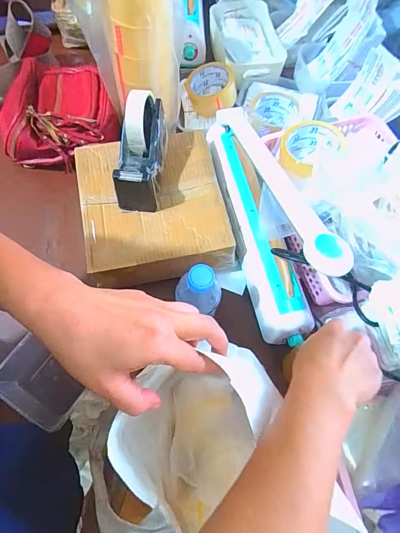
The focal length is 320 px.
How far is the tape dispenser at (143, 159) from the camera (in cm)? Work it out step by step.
Edges: (148, 90), (131, 211)
Physical span ≈ 18.2 cm
Apparent span = sqrt((148 - 131)^2 + (211 - 90)^2) = 122 px
Distance = focal length * physical span / apparent span = 320 * 18.2 / 122 = 47.7 cm
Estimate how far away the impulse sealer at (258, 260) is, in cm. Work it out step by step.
Edges: (236, 108), (299, 340)
Physical span ≈ 36.6 cm
Apparent span = sqrt((299 - 236)^2 + (340 - 108)^2) = 240 px
Distance = focal length * physical span / apparent span = 320 * 36.6 / 240 = 48.8 cm
